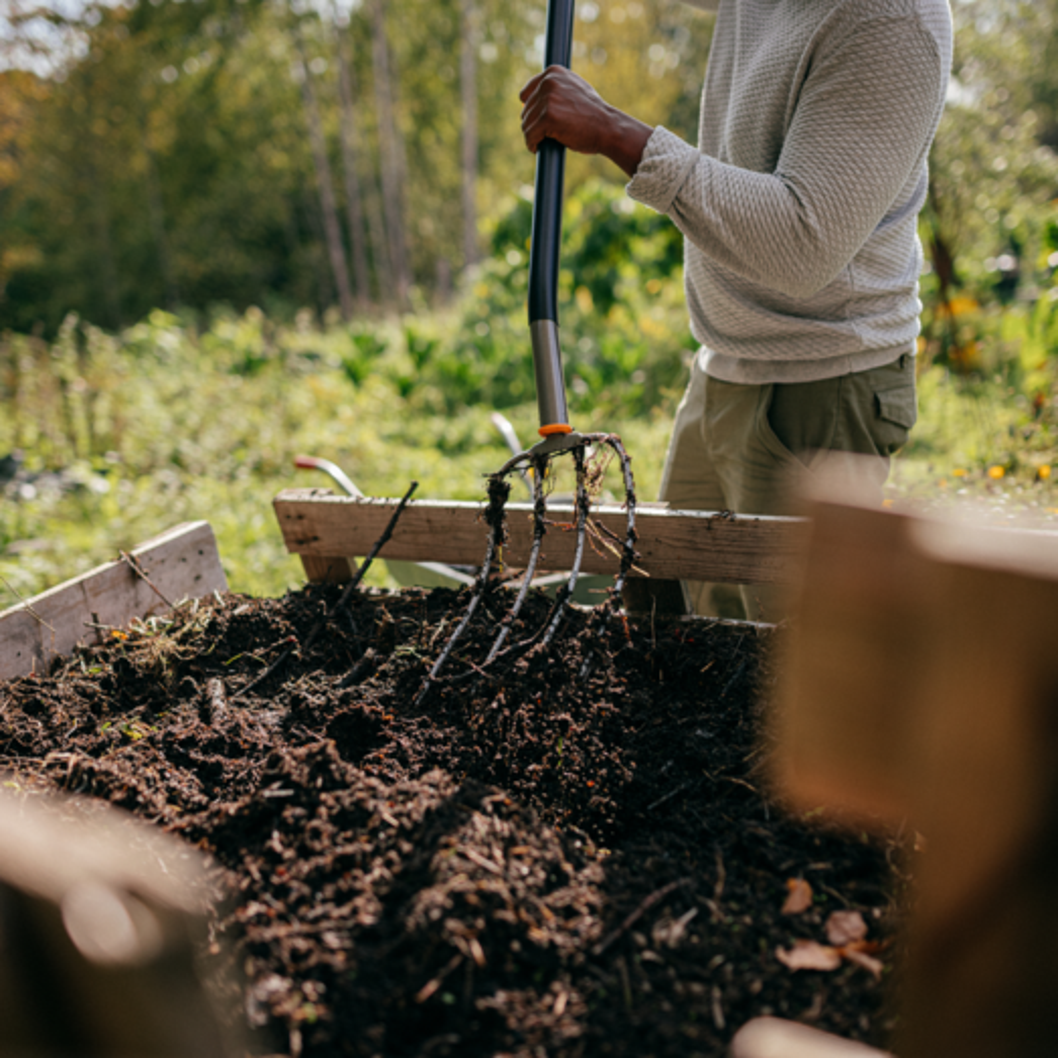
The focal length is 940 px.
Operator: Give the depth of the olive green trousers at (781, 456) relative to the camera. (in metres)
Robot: 1.223 metres
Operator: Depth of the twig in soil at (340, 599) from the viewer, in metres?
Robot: 1.285 metres
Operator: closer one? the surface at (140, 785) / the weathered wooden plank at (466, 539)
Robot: the surface at (140, 785)
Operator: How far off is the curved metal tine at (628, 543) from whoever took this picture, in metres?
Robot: 1.135 metres
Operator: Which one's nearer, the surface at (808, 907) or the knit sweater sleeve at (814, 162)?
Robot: the surface at (808, 907)
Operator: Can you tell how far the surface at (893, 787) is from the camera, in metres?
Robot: 0.633 metres
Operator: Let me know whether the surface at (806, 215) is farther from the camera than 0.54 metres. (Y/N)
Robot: Y
